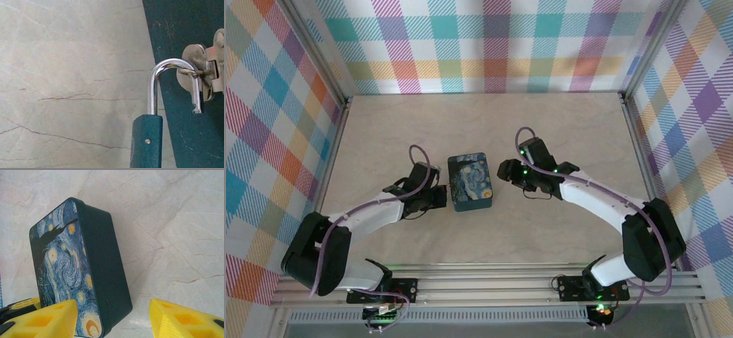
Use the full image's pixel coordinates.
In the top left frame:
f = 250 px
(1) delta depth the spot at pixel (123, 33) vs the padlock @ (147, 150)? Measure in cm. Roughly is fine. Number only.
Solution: 5
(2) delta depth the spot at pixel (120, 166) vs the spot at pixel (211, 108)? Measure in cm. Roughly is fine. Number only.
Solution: 4
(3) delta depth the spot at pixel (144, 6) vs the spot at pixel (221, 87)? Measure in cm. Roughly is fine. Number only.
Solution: 6
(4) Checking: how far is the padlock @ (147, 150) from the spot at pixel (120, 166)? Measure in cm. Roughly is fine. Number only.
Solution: 5
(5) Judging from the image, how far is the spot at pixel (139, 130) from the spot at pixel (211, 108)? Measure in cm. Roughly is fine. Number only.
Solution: 3
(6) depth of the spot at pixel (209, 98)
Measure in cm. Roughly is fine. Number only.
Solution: 9
